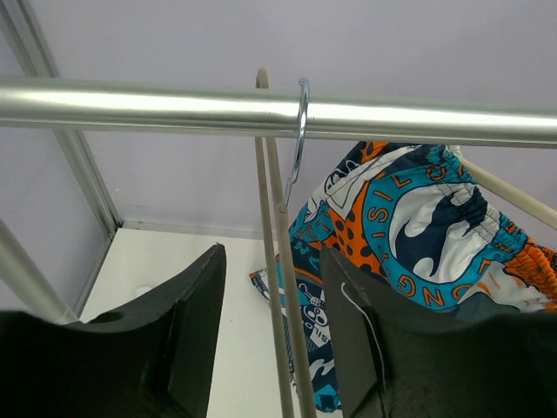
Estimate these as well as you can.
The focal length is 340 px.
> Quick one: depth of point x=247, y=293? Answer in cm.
65.4 cm
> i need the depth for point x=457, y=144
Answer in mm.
155 mm
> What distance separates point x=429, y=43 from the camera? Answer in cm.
44.3 cm
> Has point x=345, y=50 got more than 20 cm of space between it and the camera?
yes
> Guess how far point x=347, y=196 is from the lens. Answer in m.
0.324 m
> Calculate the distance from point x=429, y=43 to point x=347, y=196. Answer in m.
0.273 m
